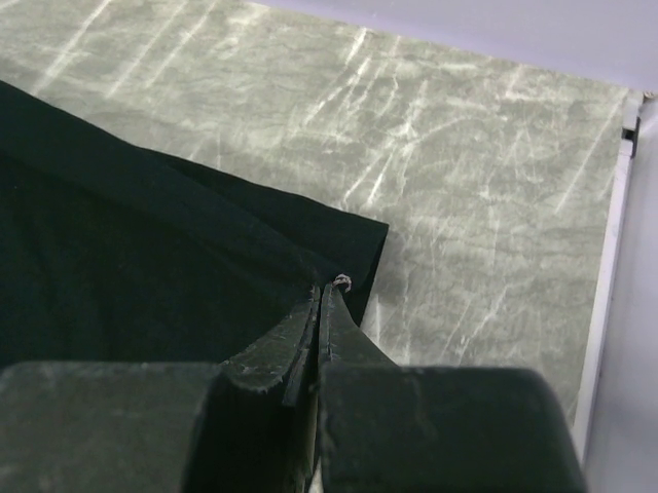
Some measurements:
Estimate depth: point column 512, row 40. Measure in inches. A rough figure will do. 9 inches.
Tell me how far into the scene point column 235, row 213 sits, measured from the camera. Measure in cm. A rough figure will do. 22 centimetres.
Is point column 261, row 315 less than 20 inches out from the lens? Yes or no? Yes.
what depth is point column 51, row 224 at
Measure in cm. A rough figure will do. 23 centimetres.
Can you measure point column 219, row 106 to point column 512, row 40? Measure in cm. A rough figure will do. 18 centimetres.
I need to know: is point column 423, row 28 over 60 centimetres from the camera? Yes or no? No.
